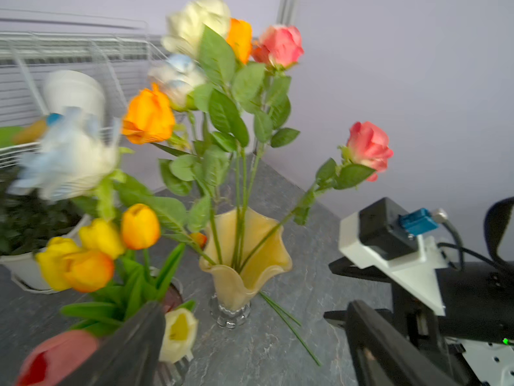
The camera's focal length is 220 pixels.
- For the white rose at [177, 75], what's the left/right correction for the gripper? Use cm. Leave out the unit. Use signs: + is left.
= 8.5
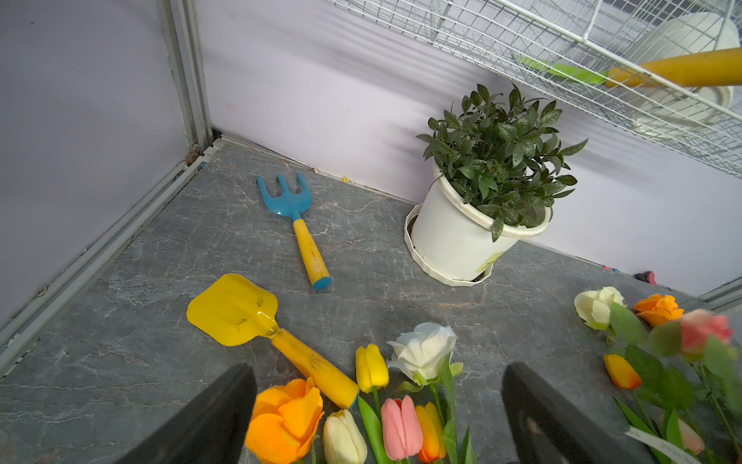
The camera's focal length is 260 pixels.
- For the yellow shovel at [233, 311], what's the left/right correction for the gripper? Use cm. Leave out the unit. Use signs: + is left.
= 14.9
